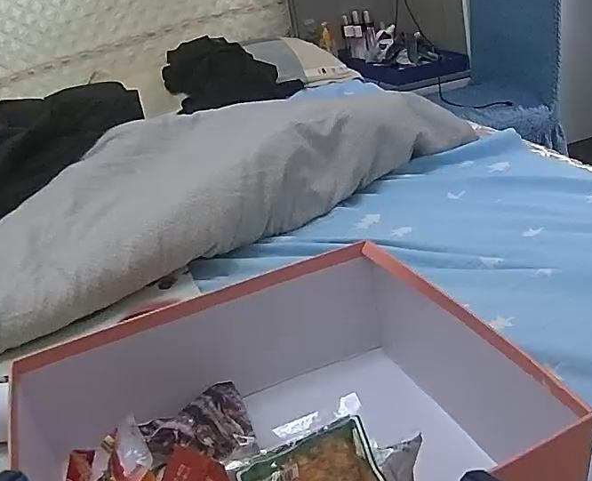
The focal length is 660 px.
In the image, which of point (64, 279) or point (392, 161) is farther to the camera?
point (392, 161)

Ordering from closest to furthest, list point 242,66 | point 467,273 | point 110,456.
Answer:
point 110,456 < point 467,273 < point 242,66

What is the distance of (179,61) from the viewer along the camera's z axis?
1.697 metres

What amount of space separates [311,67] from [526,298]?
4.021 ft

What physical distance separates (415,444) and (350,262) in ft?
0.687

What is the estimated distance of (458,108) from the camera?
1.801m

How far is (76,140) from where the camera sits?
40.78 inches

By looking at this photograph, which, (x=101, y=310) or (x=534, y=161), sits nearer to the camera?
(x=101, y=310)

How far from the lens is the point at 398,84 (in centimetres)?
196.5

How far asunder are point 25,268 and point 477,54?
162.1 cm

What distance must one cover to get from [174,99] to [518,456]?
1.546 metres

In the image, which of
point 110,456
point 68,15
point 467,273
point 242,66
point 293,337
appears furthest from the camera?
point 68,15

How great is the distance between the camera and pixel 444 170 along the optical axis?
1012mm

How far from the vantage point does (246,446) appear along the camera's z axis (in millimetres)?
531

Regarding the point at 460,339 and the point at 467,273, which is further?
the point at 467,273

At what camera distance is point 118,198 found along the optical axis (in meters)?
0.888

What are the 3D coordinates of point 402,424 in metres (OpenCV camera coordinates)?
(0.091, 0.153, 0.536)

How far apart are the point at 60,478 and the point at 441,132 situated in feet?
2.596

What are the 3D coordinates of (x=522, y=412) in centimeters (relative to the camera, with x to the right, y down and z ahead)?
(15.5, 11.3, 41.8)

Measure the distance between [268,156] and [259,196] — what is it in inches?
2.48

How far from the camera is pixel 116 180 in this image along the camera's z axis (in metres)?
0.946

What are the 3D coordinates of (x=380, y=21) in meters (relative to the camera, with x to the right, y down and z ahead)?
(0.312, -0.795, 2.292)

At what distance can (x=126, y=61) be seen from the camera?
2004mm
